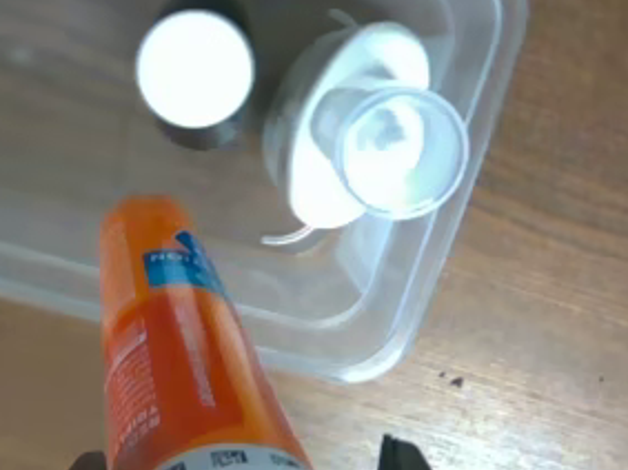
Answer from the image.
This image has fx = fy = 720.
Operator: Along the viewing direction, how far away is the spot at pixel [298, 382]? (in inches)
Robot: about 13.1 inches
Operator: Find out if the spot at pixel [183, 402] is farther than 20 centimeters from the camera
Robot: no
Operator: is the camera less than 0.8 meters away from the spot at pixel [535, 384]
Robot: yes
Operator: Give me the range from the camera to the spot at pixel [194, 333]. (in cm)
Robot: about 11.1 centimeters
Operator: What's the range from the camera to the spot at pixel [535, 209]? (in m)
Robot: about 0.327 meters
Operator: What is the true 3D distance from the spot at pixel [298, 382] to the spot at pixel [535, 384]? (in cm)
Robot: about 10.8 centimeters
